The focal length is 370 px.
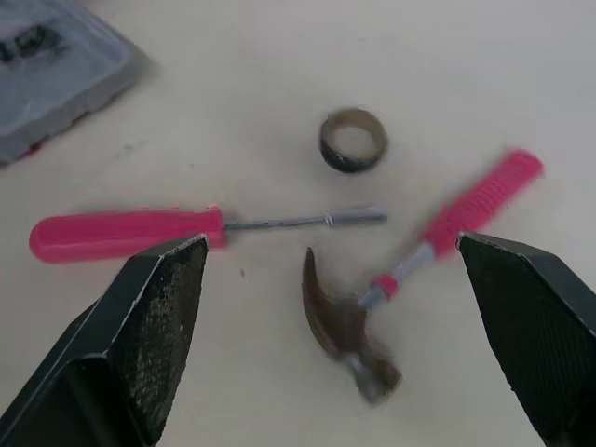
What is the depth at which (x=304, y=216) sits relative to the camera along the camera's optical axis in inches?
7.91

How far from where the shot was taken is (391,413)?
0.506 ft

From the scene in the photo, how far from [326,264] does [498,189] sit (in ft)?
0.370

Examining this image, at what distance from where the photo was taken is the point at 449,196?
21.5cm

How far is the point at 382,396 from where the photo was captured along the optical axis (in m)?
0.155

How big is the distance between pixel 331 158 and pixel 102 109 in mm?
143

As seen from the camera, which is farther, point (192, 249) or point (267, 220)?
point (267, 220)

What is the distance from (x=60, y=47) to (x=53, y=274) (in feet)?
0.499

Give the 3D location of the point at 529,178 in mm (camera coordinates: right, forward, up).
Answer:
(142, 220, 28)

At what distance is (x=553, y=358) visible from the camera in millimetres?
64

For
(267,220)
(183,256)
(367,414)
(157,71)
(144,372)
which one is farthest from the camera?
(157,71)

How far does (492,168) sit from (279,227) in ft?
0.464

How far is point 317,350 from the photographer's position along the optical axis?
16.8cm

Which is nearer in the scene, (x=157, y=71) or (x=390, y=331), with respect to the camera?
(x=390, y=331)

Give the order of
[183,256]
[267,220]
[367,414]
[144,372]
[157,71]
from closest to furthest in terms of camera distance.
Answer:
[144,372], [183,256], [367,414], [267,220], [157,71]

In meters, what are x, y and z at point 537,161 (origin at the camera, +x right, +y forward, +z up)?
(0.150, 0.225, 0.039)

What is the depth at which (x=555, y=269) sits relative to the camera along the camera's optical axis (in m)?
0.069

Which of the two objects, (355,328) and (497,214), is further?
(497,214)

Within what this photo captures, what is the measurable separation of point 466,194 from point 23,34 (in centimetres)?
29.5

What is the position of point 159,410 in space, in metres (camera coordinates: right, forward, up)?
(-0.026, 0.067, -0.035)

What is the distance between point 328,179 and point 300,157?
0.022m

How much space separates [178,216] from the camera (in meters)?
0.179

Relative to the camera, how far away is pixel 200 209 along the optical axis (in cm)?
19.8
